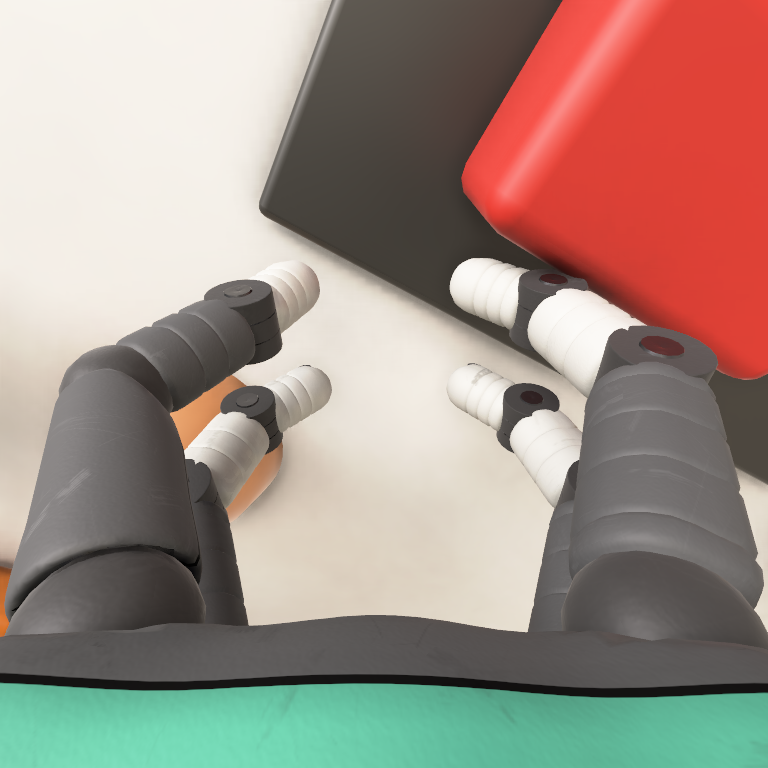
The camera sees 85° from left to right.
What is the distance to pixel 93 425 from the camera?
0.061 metres

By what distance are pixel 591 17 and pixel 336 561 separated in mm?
283

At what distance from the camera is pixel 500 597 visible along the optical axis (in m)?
0.305

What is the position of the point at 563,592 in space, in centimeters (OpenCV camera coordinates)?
(3.4, 3.9, 7.9)

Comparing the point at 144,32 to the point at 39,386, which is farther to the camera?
the point at 39,386

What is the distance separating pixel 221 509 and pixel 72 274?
0.130m

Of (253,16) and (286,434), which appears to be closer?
(253,16)

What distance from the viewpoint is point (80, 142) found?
0.141m

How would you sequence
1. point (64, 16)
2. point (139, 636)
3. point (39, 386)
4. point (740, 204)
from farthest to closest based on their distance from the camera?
point (39, 386) → point (64, 16) → point (740, 204) → point (139, 636)

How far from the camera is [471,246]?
149mm

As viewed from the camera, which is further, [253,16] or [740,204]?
[253,16]

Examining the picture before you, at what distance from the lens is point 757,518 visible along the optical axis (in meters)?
0.254

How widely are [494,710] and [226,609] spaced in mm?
66

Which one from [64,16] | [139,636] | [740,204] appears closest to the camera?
[139,636]

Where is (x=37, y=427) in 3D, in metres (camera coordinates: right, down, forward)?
(-0.175, 0.022, 0.212)

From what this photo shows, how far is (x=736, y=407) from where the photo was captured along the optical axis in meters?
0.190

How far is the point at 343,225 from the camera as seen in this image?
144 mm

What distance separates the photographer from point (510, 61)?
0.390 feet

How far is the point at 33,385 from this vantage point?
19.7cm

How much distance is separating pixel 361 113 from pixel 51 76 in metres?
0.098

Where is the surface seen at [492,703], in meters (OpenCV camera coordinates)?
(0.007, 0.022, 0.029)

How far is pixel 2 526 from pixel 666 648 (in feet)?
1.136

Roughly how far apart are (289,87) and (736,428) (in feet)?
0.774
